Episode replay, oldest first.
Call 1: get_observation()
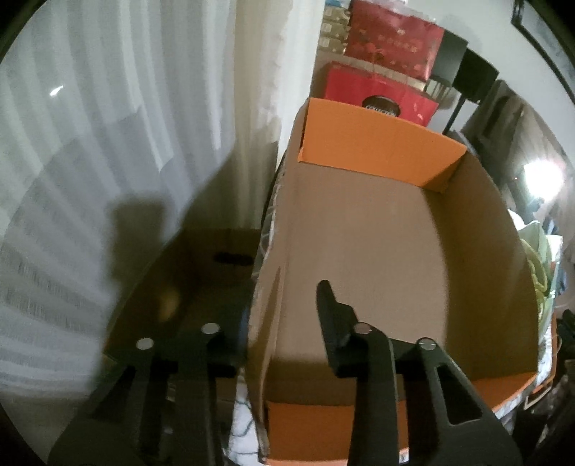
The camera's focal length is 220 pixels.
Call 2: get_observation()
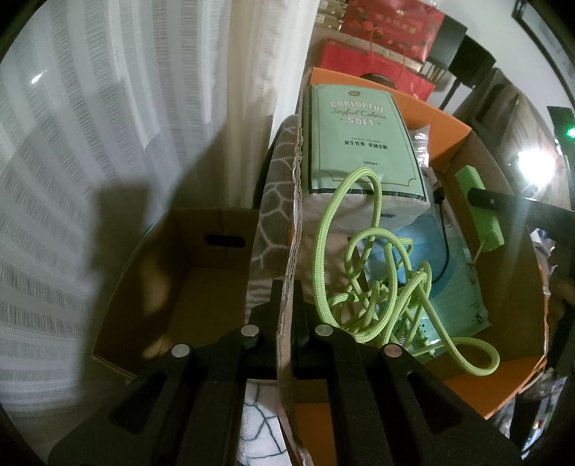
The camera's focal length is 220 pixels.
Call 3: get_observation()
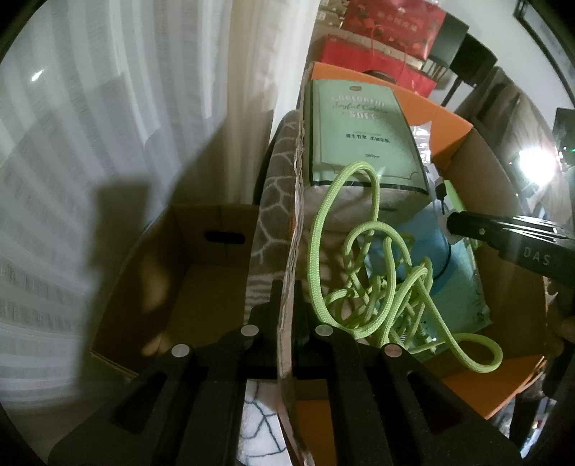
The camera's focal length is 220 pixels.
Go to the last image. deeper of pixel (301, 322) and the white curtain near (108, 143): The white curtain near (108, 143).
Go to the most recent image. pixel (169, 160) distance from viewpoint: 282 millimeters.
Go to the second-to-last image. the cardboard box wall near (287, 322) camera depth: 77 millimeters.
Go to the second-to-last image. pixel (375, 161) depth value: 125 millimeters.
